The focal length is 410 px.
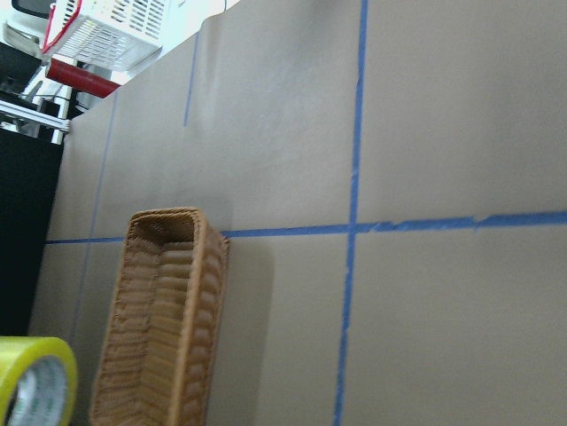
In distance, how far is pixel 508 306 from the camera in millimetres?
316

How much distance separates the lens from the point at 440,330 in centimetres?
35.0

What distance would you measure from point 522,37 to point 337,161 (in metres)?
0.209

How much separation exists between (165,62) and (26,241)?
0.811 metres

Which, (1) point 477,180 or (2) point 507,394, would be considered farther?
(1) point 477,180

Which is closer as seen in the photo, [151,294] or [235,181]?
[235,181]

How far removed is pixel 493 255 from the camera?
1.087ft

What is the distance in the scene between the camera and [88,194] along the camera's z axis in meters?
1.102

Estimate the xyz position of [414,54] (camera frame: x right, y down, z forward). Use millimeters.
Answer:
(134, -162, 423)

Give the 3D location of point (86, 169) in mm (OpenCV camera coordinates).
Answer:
(-561, -120, 1158)

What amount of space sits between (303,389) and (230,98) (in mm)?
451

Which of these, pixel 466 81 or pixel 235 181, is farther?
pixel 235 181

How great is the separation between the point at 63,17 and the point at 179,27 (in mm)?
422

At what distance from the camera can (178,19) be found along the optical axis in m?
1.134

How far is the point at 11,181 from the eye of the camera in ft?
4.222

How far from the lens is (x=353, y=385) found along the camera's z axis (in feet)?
1.313

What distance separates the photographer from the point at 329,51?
0.518 metres

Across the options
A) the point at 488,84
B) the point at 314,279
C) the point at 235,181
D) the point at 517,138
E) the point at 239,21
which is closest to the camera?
the point at 517,138

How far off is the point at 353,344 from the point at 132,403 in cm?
44.3

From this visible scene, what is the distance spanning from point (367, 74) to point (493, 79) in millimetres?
145

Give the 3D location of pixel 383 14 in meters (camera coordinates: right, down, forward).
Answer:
(0.112, -0.223, 0.464)

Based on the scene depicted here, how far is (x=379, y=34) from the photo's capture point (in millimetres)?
462

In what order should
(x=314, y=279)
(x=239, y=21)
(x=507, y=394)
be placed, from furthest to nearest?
(x=239, y=21) → (x=314, y=279) → (x=507, y=394)
